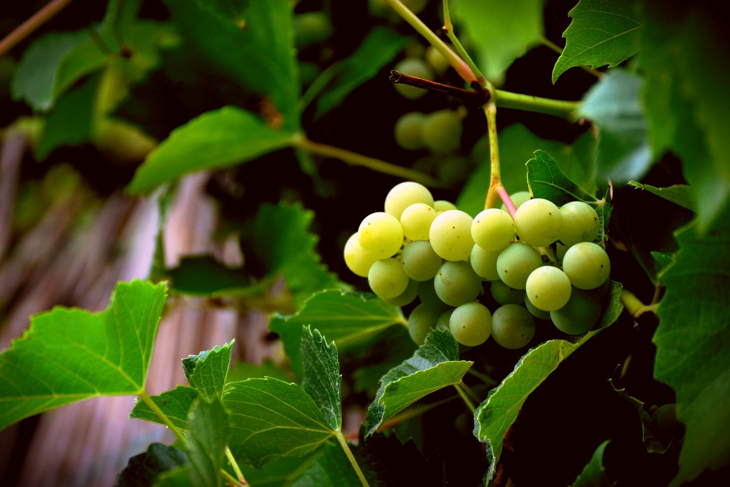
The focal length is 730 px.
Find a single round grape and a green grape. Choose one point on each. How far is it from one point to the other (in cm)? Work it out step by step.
Single round grape: pixel (451, 234), depth ≈ 20.7 cm
Green grape: pixel (586, 265), depth ≈ 19.3 cm
Gap across the image ≈ 3.5 cm
Depth gap = 20.7 − 19.3 = 1.4 cm
Distance = √(gap across the image² + depth gap²) = √(3.5² + 1.4²) = 3.8 cm
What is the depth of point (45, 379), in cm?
22.6
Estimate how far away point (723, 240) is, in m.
0.176
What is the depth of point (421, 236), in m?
0.224
